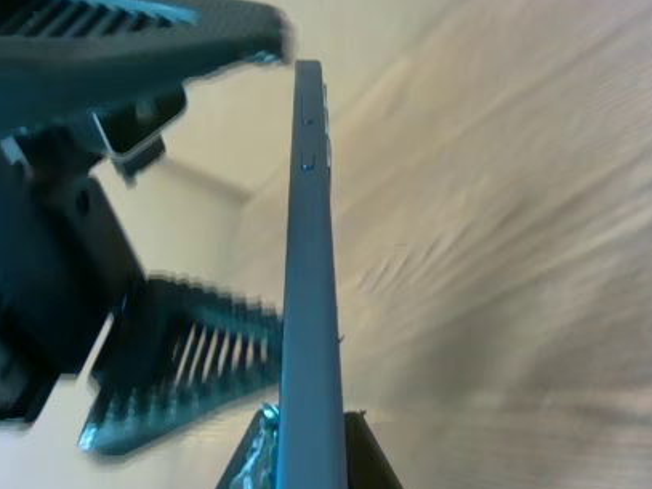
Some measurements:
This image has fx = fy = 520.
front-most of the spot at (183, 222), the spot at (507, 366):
The spot at (507, 366)
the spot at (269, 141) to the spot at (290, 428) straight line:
28.7 in
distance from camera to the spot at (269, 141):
30.3 in
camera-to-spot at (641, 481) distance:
8.4 in
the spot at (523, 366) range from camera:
11.3 in
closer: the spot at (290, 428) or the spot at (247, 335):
The spot at (290, 428)
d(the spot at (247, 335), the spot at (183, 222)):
31.6 in
